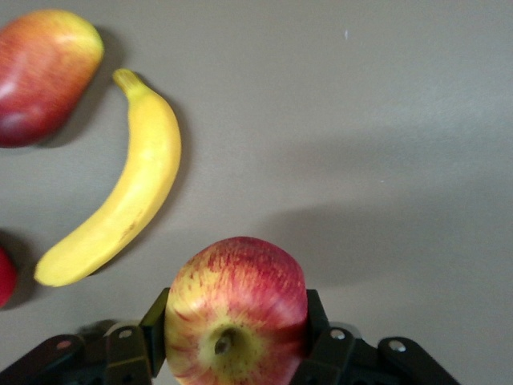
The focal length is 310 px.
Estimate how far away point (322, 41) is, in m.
0.253
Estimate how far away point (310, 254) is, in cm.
27.1
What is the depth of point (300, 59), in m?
0.255
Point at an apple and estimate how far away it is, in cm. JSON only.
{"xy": [237, 304], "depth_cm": 12.2}
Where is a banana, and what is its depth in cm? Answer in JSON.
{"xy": [139, 192], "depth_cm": 23.2}
